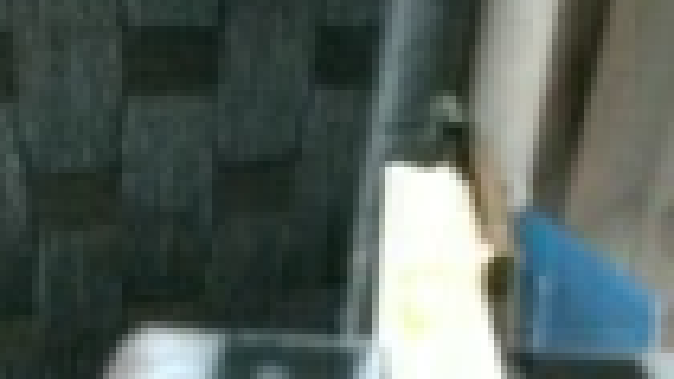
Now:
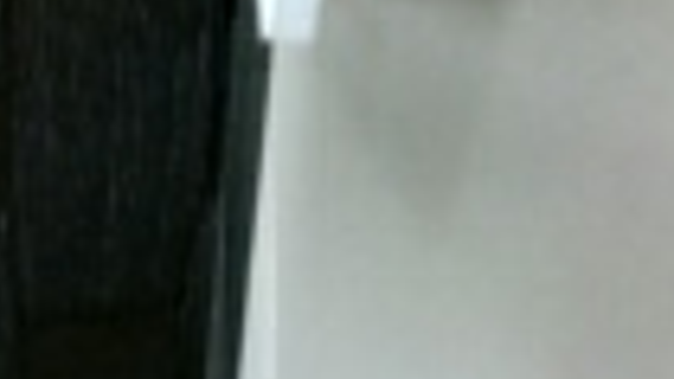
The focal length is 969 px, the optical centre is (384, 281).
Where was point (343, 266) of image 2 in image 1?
out of view
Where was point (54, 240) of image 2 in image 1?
out of view
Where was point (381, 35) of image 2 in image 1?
out of view
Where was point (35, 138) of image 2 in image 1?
out of view
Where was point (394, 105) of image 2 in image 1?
out of view
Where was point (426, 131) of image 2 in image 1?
out of view
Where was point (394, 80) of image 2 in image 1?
out of view
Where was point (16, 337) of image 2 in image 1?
out of view
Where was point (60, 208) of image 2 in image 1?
out of view
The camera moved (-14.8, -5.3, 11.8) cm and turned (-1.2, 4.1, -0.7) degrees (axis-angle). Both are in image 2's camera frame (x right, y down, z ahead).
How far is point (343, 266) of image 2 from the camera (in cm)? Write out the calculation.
Match in image 1: out of view, so can't triangulate
Depth by eye ≈ 15.0 cm
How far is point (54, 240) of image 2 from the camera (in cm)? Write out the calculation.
Match in image 1: out of view, so can't triangulate
Depth by eye ≈ 20.9 cm
